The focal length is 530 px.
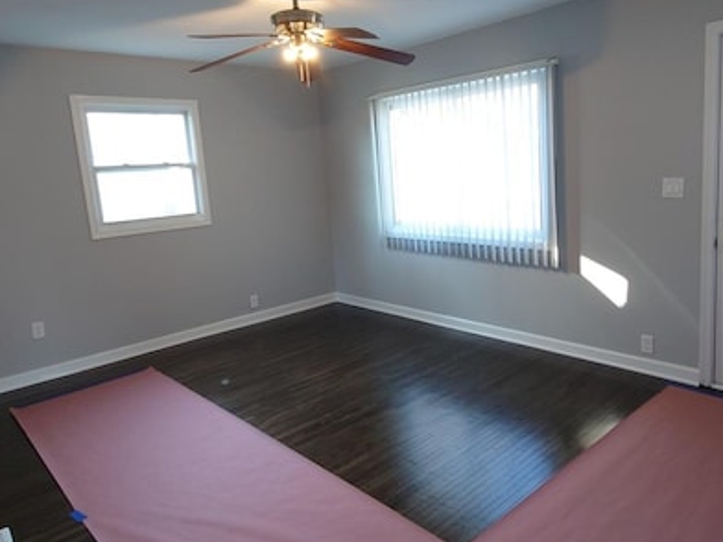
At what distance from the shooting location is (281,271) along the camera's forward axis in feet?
18.3

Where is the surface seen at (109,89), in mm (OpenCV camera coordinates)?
(-2010, -1482, 4413)

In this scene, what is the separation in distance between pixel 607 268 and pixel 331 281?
325 cm

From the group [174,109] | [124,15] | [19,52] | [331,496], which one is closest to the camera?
[331,496]

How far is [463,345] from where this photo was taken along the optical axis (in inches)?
170

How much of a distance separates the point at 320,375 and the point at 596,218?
229cm

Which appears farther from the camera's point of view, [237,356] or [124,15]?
[237,356]

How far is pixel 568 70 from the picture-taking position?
11.3 feet

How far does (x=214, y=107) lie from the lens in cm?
496

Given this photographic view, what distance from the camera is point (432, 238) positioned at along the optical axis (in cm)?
472

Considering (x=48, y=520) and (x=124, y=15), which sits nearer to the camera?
(x=48, y=520)

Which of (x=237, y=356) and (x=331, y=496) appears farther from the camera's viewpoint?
(x=237, y=356)

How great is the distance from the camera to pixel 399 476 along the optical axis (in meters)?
2.61

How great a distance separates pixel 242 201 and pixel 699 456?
13.9 ft

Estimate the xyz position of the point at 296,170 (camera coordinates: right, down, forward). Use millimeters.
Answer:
(-657, -1062, 5551)

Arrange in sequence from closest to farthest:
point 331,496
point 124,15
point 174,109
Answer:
1. point 331,496
2. point 124,15
3. point 174,109

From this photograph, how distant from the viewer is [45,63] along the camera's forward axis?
413 cm

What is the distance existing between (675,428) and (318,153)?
13.9 ft

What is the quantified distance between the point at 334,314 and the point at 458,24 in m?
3.05

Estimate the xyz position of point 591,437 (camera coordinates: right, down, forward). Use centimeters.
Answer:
(124, 89, 275)

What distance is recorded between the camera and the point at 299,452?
2.94 metres

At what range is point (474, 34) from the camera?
399 centimetres

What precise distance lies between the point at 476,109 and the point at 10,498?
3757 mm
